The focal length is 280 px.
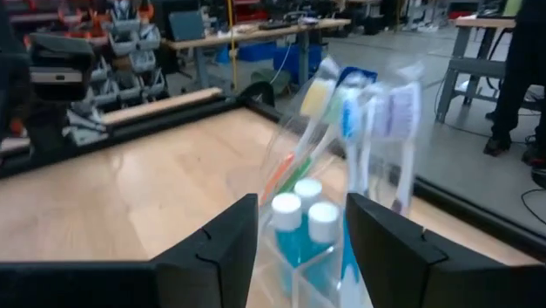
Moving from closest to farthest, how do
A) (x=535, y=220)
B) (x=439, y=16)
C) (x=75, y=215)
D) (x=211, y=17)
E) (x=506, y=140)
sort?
(x=75, y=215)
(x=535, y=220)
(x=506, y=140)
(x=211, y=17)
(x=439, y=16)

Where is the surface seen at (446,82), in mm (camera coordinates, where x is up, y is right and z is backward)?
(630, 1529, -2456)

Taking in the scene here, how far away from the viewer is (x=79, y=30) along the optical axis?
1758 millimetres

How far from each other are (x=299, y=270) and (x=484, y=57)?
3.242m

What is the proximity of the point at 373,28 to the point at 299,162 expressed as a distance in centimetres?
603.3

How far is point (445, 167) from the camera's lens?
74.13 inches

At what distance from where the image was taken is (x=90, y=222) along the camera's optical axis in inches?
13.46

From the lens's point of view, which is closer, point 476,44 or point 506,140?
point 506,140

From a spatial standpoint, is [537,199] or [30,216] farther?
[537,199]

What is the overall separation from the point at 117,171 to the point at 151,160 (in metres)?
0.053

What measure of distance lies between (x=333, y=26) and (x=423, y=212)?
8.933 ft

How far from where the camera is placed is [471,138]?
221.8cm

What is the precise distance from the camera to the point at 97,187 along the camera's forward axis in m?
0.406

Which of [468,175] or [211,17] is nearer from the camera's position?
[468,175]

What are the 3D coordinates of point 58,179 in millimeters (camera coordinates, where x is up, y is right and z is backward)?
(-39, -328, -429)

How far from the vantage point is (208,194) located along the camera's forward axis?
0.380 metres

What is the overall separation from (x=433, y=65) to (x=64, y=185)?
4377 millimetres

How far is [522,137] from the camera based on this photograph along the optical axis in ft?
6.900

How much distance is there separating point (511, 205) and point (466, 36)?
1431 mm

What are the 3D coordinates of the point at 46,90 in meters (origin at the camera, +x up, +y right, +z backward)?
(0.049, -0.176, -0.218)

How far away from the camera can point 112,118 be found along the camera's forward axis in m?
0.592

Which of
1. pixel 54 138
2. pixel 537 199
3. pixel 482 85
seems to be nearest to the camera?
pixel 54 138

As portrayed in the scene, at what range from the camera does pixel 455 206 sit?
0.317 metres
